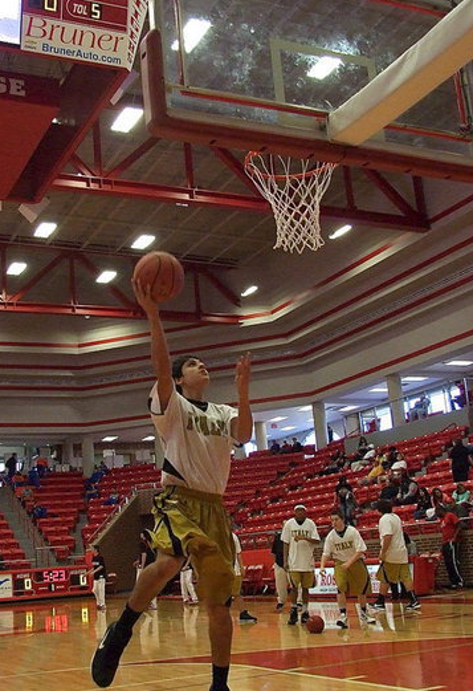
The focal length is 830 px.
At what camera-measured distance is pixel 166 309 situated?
89.8 ft

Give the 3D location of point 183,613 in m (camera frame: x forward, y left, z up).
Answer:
(15.88, 1.02, -5.17)

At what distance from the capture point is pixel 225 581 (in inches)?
152

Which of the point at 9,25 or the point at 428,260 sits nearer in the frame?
the point at 9,25

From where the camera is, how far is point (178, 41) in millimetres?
6977

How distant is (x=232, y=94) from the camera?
7.02 meters

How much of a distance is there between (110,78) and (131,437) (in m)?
24.3

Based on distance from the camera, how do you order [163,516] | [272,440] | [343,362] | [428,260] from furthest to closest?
1. [272,440]
2. [343,362]
3. [428,260]
4. [163,516]

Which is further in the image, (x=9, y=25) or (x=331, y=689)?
(x=9, y=25)

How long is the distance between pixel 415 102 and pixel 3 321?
927 inches

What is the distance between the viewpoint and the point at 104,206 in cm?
2185

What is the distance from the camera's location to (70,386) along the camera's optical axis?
30967 mm

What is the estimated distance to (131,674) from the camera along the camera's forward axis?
778 cm

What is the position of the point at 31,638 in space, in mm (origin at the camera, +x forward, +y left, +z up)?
(12560, 3155, -4499)

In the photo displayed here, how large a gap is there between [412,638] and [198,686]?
10.1ft

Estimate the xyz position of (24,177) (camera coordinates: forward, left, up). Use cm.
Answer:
(1291, 329, 261)

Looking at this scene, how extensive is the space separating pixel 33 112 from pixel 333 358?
1827 cm

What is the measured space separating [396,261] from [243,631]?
45.6ft

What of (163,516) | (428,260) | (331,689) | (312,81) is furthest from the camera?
(428,260)

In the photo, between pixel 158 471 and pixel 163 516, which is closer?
pixel 163 516

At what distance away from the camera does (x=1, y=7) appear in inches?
335

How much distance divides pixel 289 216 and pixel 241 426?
7.12 meters

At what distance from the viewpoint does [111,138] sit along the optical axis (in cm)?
1863
